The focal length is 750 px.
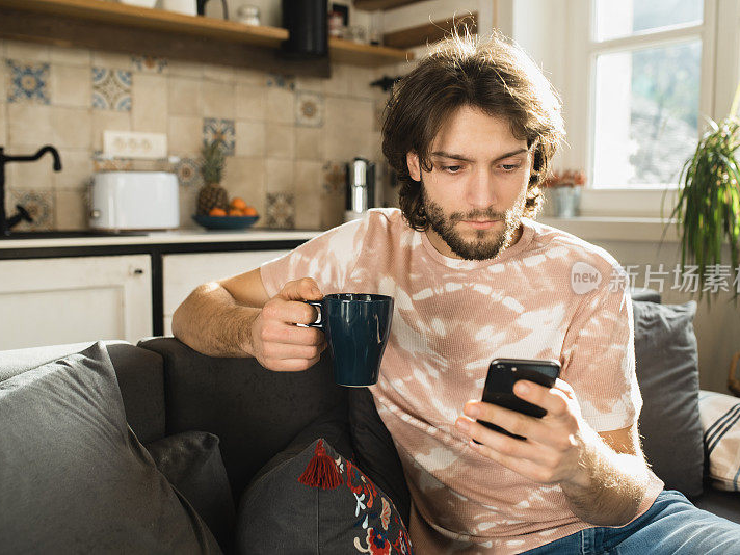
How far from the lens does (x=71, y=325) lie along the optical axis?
2616 mm

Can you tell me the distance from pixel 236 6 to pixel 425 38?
915 millimetres

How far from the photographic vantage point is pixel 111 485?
93cm

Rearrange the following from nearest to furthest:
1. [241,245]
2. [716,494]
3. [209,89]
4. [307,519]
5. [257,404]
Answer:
[307,519] < [257,404] < [716,494] < [241,245] < [209,89]

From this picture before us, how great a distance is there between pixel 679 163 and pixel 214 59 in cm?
208

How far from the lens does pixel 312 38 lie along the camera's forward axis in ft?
11.2

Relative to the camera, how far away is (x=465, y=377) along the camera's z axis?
1.30 m

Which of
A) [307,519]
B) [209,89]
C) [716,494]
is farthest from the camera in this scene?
[209,89]

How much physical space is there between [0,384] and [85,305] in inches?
67.1

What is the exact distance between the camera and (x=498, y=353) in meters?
1.28

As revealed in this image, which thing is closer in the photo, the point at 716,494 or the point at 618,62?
the point at 716,494

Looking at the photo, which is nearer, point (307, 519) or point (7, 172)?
point (307, 519)

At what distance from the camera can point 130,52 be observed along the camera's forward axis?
10.6ft

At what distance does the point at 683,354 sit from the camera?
5.95ft

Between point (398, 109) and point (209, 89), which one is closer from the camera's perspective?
point (398, 109)

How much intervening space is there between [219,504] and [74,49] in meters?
2.56

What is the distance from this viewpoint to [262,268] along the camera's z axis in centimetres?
149

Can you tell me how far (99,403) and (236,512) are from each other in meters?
0.31

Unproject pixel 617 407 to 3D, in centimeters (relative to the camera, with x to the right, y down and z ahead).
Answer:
(39, 21, 118)

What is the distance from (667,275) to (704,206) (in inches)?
20.6

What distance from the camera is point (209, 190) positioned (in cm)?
338

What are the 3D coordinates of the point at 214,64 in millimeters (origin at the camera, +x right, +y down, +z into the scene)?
(-719, -984, 3477)

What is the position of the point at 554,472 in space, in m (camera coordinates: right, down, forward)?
(0.21, 0.23, 0.86)
